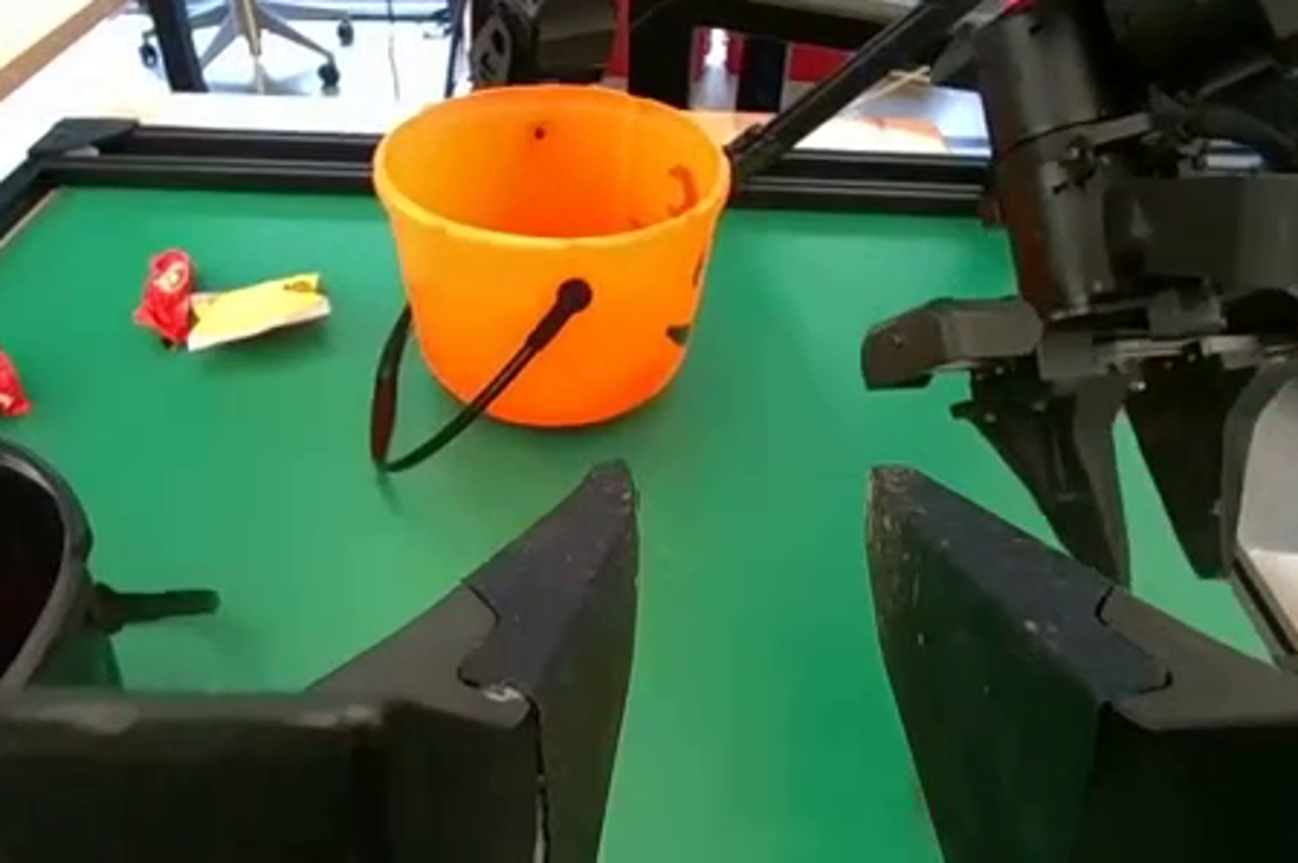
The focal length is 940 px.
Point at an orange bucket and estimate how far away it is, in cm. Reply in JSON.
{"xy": [554, 183], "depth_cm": 57.0}
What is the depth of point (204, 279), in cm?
60.6
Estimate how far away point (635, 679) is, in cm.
39.4
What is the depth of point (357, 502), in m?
0.464
